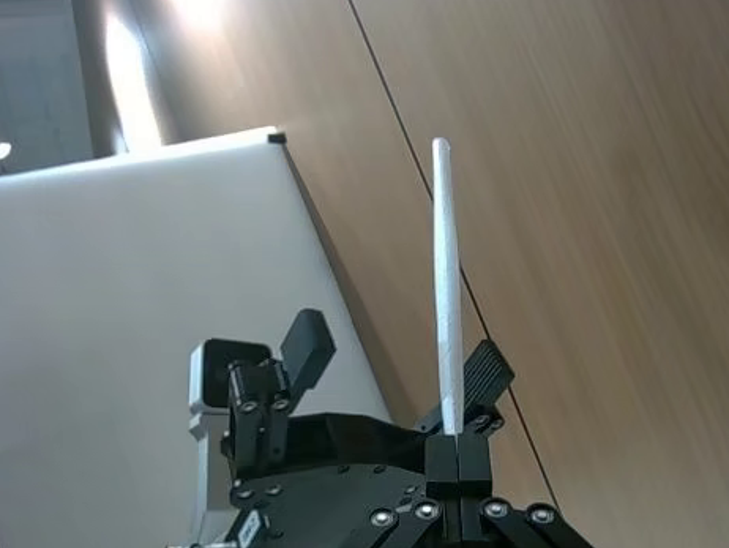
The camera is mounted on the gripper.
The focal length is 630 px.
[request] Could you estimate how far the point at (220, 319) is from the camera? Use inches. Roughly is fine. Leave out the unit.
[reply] 32
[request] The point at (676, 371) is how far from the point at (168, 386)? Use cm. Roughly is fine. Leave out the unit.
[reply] 59
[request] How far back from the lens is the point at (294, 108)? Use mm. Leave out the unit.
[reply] 825
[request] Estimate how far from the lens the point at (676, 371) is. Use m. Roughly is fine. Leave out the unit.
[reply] 0.42
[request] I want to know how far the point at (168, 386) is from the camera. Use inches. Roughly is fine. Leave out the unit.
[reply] 31
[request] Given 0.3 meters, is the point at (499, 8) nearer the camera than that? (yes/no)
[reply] no
